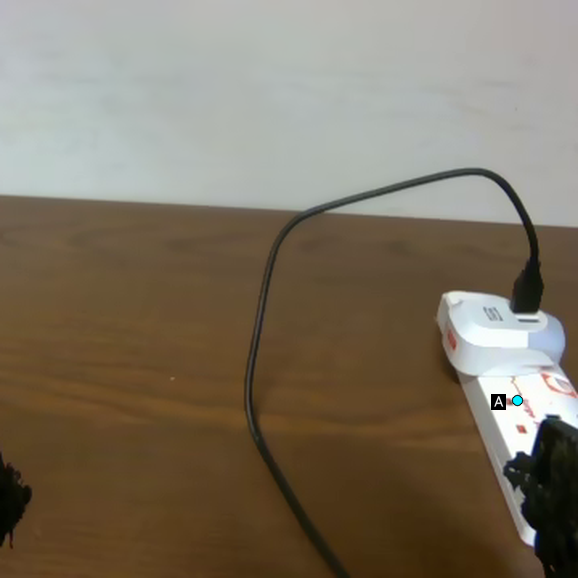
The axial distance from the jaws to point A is 18.5 centimetres.
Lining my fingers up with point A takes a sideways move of 15.7 centimetres right.
